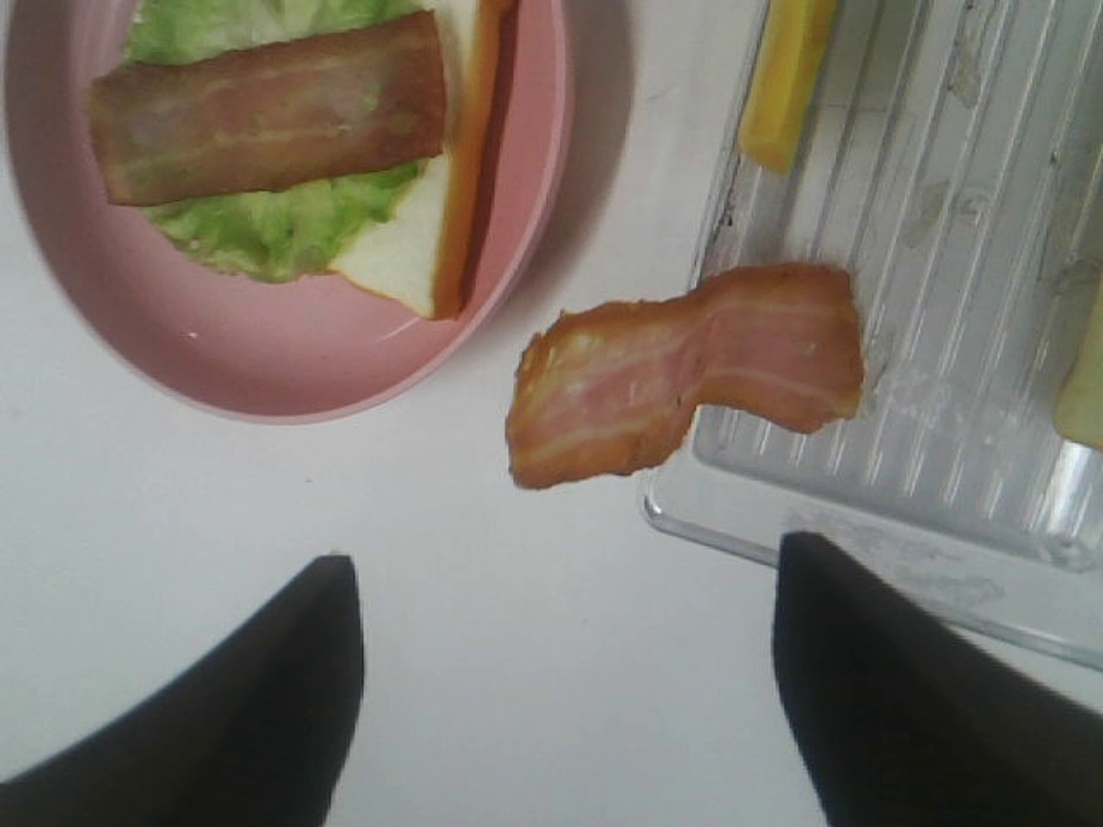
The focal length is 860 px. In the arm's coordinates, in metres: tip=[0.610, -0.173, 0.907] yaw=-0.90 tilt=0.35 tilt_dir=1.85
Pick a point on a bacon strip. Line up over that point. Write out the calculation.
Bacon strip: pixel (764, 340)
Spot straight below the gripper: (670, 423)
Error right in the picture ≈ 0.019 m
Error up in the picture ≈ 0.014 m
Picture right, in the arm's axes = (cos(yaw), sin(yaw)) = (cos(-0.90), sin(-0.90)) = (0.622, -0.783)
Picture up, in the arm's axes = (-sin(yaw), cos(yaw)) = (0.783, 0.622)
Move = error right * picture right + error up * picture up = 0.019 * (0.622, -0.783) + 0.014 * (0.783, 0.622) = (0.023, -0.006) m
New position = tip + move = (0.610, -0.173) + (0.023, -0.006) = (0.633, -0.179) m
Length of the move = sqrt(0.023^2 + (-0.006)^2) = 0.024 m
Lined up already (within 0.02 m)? 0.024 >= 0.02, so no
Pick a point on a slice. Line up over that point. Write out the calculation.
Slice: pixel (407, 259)
Spot straight below the gripper: (670, 423)
Error right in the picture ≈ -0.091 m
Error up in the picture ≈ 0.033 m
Picture right, in the arm's axes = (cos(yaw), sin(yaw)) = (cos(-0.90), sin(-0.90)) = (0.622, -0.783)
Picture up, in the arm's axes = (-sin(yaw), cos(yaw)) = (0.783, 0.622)
Move = error right * picture right + error up * picture up = -0.091 * (0.622, -0.783) + 0.033 * (0.783, 0.622) = (-0.031, 0.092) m
New position = tip + move = (0.610, -0.173) + (-0.031, 0.092) = (0.579, -0.081) m
Length of the move = sqrt((-0.031)^2 + 0.092^2) = 0.097 m
Lined up already (within 0.02 m)? 0.097 >= 0.02, so no
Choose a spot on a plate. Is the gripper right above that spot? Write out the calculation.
Plate: pixel (312, 348)
Spot straight below the gripper: (670, 423)
Error right in the picture ≈ -0.136 m
Error up in the picture ≈ -0.001 m
Picture right, in the arm's axes = (cos(yaw), sin(yaw)) = (cos(-0.90), sin(-0.90)) = (0.622, -0.783)
Picture up, in the arm's axes = (-sin(yaw), cos(yaw)) = (0.783, 0.622)
Move = error right * picture right + error up * picture up = -0.136 * (0.622, -0.783) + (-0.001) * (0.783, 0.622) = (-0.085, 0.106) m
New position = tip + move = (0.610, -0.173) + (-0.085, 0.106) = (0.525, -0.067) m
Length of the move = sqrt((-0.085)^2 + 0.106^2) = 0.136 m
Lined up (within 0.02 m)? 0.136 >= 0.02, so no
